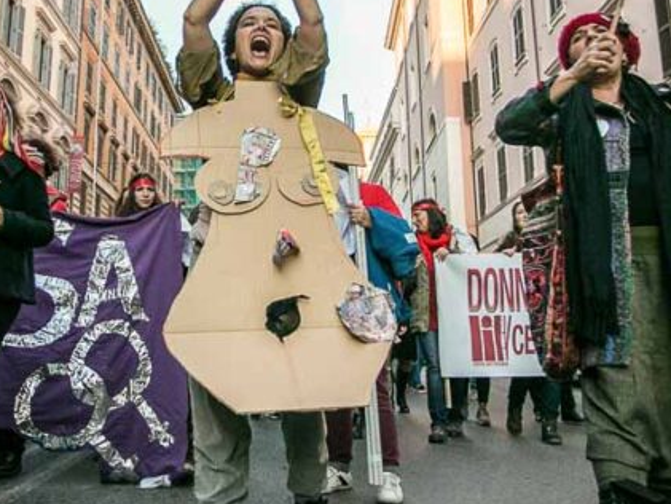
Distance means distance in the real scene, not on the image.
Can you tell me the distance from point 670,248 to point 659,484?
75 cm

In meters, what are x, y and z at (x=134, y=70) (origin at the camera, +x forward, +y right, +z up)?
(45.45, -12.13, 10.89)

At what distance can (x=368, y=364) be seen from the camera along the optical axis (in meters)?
2.39

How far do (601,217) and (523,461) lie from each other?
3.20 meters

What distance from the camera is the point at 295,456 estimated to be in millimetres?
2830

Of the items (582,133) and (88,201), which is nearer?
(582,133)

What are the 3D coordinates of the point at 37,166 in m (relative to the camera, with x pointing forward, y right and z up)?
(3.52, -1.40, 0.40)

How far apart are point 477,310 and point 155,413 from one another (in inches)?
144

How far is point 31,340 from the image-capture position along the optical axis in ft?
15.5

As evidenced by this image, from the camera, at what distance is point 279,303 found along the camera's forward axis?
2.38 m

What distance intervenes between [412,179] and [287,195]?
41.3 m

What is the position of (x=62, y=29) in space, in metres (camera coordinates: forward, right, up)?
(29.10, -10.65, 8.67)

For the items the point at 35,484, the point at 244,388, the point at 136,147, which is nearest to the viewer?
the point at 244,388

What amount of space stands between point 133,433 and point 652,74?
14.8 metres

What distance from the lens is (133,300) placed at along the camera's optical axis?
4.99m

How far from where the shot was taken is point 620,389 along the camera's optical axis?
244 cm

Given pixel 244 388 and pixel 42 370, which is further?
pixel 42 370

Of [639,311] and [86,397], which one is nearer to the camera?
[639,311]

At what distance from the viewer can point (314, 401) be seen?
2.32 m

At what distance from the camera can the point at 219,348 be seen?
7.71ft

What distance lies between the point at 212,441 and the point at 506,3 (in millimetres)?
26164

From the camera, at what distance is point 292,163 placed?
2.60 metres

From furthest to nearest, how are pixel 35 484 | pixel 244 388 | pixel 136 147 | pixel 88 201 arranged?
1. pixel 136 147
2. pixel 88 201
3. pixel 35 484
4. pixel 244 388
